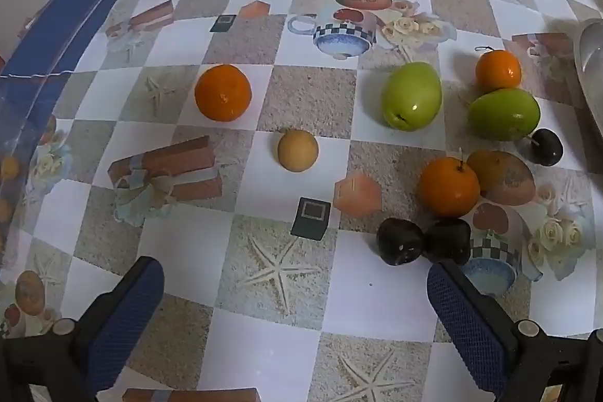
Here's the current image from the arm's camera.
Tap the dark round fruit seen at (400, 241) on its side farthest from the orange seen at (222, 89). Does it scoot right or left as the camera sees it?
left
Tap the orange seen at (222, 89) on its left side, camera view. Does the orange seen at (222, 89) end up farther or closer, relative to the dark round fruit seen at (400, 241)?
closer
